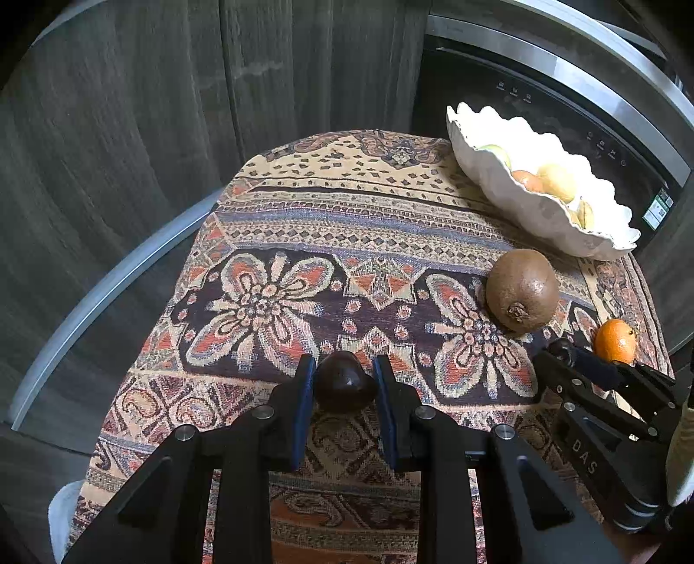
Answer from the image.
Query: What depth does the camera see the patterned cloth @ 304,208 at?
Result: Estimated at 0.218 m.
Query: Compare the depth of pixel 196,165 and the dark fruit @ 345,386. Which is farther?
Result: Pixel 196,165 is the more distant one.
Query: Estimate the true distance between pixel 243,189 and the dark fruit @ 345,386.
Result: approx 0.222 m
